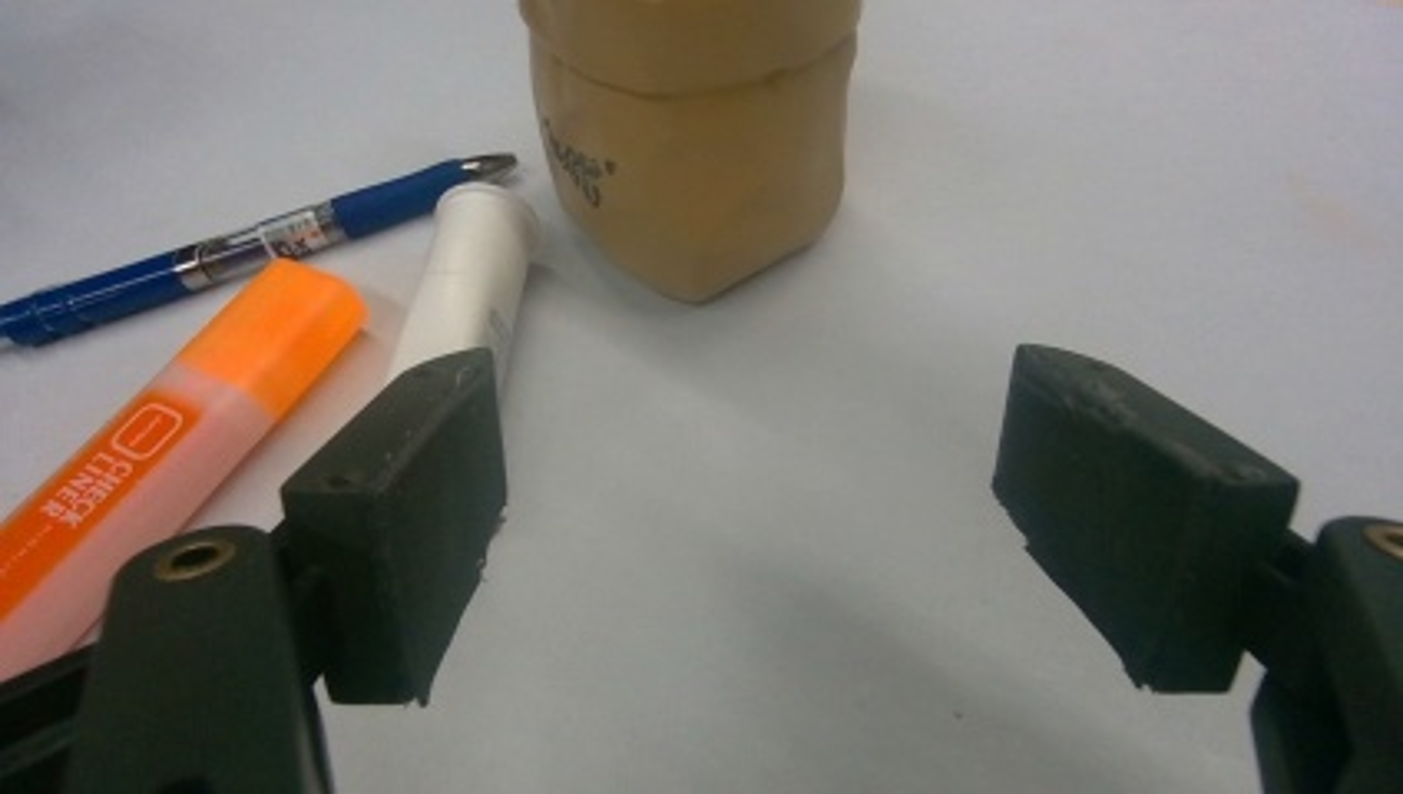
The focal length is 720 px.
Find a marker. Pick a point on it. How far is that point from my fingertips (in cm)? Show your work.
Where the fingertips would meet: at (757, 438), depth ≈ 11.2 cm
Marker: at (471, 276), depth ≈ 16.5 cm
Forward = object depth - fingertip depth = 16.5 - 11.2 = 5.3 cm
Right of the fingertips ≈ -6.1 cm
Down from the fingertips ≈ -3.4 cm
Straight-line distance = √(forward² + right² + down²) = √(5.3² + (-6.1)² + (-3.4)²) = 8.8 cm
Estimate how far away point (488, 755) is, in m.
0.123
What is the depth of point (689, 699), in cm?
12.7
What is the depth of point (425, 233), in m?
0.208
